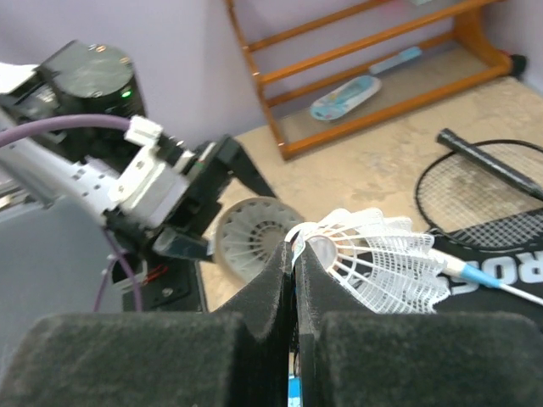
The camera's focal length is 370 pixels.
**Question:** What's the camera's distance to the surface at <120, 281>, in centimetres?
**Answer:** about 64.5 centimetres

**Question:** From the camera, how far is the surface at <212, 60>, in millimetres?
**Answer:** about 743 millimetres

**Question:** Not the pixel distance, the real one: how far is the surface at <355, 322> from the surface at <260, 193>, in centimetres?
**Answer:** about 31.8 centimetres

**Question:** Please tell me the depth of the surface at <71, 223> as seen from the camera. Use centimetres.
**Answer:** about 77.7 centimetres

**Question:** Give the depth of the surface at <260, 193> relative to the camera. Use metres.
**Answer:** about 0.351 metres

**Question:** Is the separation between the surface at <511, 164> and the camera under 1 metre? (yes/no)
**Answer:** yes

